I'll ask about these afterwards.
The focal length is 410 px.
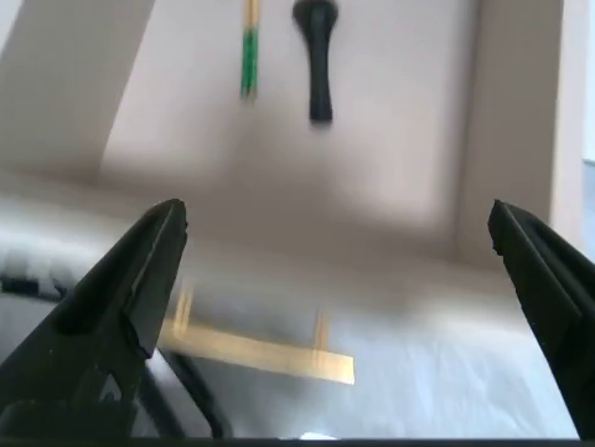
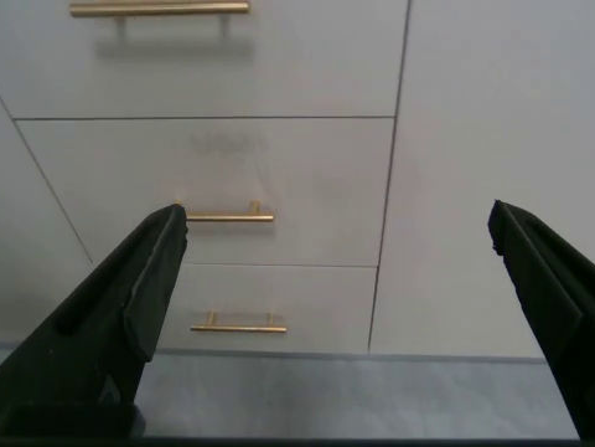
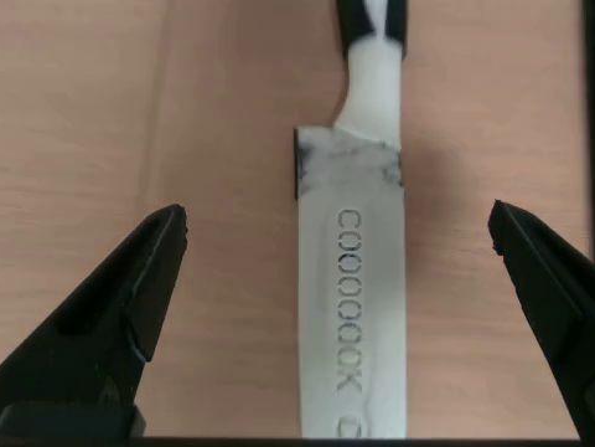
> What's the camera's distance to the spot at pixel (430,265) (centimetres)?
20.1 cm from the camera.
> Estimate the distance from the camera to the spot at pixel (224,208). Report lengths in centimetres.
That's 20.6 cm.
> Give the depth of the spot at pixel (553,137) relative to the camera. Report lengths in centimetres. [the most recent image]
Somewhere near 20.7 cm.
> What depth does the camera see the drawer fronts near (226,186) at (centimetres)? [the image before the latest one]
It's about 49.3 cm away.
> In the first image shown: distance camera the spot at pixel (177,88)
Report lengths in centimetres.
Approximately 39.3 cm.
